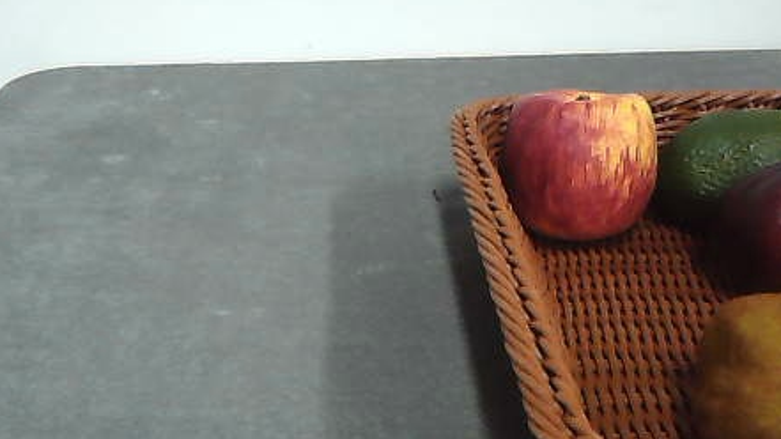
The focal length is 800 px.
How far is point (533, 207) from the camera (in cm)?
38.0
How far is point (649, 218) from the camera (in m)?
0.41
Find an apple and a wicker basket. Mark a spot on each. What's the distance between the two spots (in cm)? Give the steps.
Apple: at (578, 156), depth ~ 35.9 cm
Wicker basket: at (603, 319), depth ~ 34.2 cm
Difference in the image plane ~ 7.2 cm
Depth difference = 35.9 - 34.2 = 1.7 cm
Distance = sqrt(difference in the image plane**2 + depth difference**2) = sqrt(7.2**2 + 1.7**2) = 7.4 cm
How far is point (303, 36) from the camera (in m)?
0.69
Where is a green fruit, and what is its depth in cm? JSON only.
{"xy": [728, 144], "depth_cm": 37.2}
